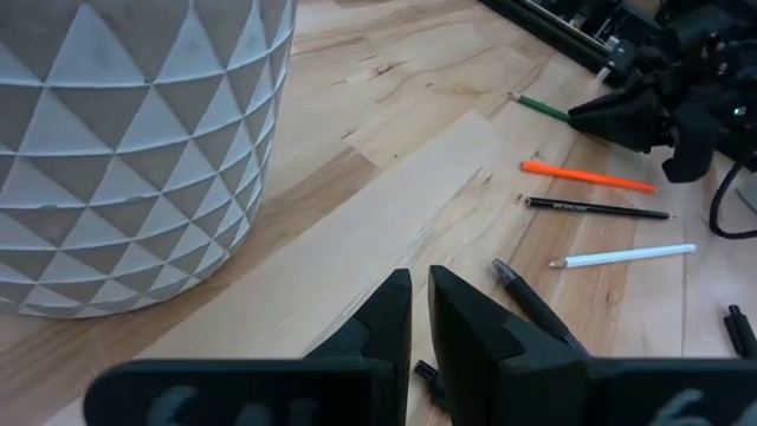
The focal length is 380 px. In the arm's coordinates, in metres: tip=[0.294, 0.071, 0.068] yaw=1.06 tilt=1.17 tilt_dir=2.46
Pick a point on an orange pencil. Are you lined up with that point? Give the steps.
Orange pencil: at (588, 178)
Going straight down, the gripper lands at: (340, 382)
Gap right in the image ≈ 0.208 m
Gap up in the image ≈ 0.203 m
Image right, in the arm's axes = (cos(yaw), sin(yaw)) = (cos(1.06), sin(1.06)) = (0.489, 0.872)
Image up, in the arm's axes = (-sin(yaw), cos(yaw)) = (-0.872, 0.489)
Move = gap right · image right + gap up · image up = 0.208 · (0.489, 0.872) + 0.203 · (-0.872, 0.489) = (-0.075, 0.281) m
Target = tip + move = (0.294, 0.071) + (-0.075, 0.281) = (0.219, 0.352) m
Length of the move = √((-0.075)² + 0.281²) = 0.291 m
Lined up (within 0.02 m)? 0.291 ≥ 0.02, so no
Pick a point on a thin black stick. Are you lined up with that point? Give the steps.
Thin black stick: at (597, 207)
Going straight down, the gripper lands at: (340, 382)
Gap right in the image ≈ 0.201 m
Gap up in the image ≈ 0.163 m
Image right, in the arm's axes = (cos(yaw), sin(yaw)) = (cos(1.06), sin(1.06)) = (0.489, 0.872)
Image up, in the arm's axes = (-sin(yaw), cos(yaw)) = (-0.872, 0.489)
Move = gap right · image right + gap up · image up = 0.201 · (0.489, 0.872) + 0.163 · (-0.872, 0.489) = (-0.044, 0.255) m
Target = tip + move = (0.294, 0.071) + (-0.044, 0.255) = (0.250, 0.326) m
Length of the move = √((-0.044)² + 0.255²) = 0.259 m
Lined up (within 0.02 m)? 0.259 ≥ 0.02, so no
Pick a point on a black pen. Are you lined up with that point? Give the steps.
Black pen: at (538, 309)
Going straight down, the gripper lands at: (340, 382)
Gap right in the image ≈ 0.107 m
Gap up in the image ≈ 0.051 m
Image right, in the arm's axes = (cos(yaw), sin(yaw)) = (cos(1.06), sin(1.06)) = (0.489, 0.872)
Image up, in the arm's axes = (-sin(yaw), cos(yaw)) = (-0.872, 0.489)
Move = gap right · image right + gap up · image up = 0.107 · (0.489, 0.872) + 0.051 · (-0.872, 0.489) = (0.008, 0.118) m
Target = tip + move = (0.294, 0.071) + (0.008, 0.118) = (0.302, 0.189) m
Length of the move = √(0.008² + 0.118²) = 0.118 m
Lined up (within 0.02 m)? 0.118 ≥ 0.02, so no
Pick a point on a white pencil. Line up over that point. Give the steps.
White pencil: at (625, 253)
Going straight down, the gripper lands at: (340, 382)
Gap right in the image ≈ 0.207 m
Gap up in the image ≈ 0.118 m
Image right, in the arm's axes = (cos(yaw), sin(yaw)) = (cos(1.06), sin(1.06)) = (0.489, 0.872)
Image up, in the arm's axes = (-sin(yaw), cos(yaw)) = (-0.872, 0.489)
Move = gap right · image right + gap up · image up = 0.207 · (0.489, 0.872) + 0.118 · (-0.872, 0.489) = (-0.002, 0.238) m
Target = tip + move = (0.294, 0.071) + (-0.002, 0.238) = (0.292, 0.309) m
Length of the move = √((-0.002)² + 0.238²) = 0.238 m
Lined up to begin with (within 0.02 m)? 0.238 ≥ 0.02, so no
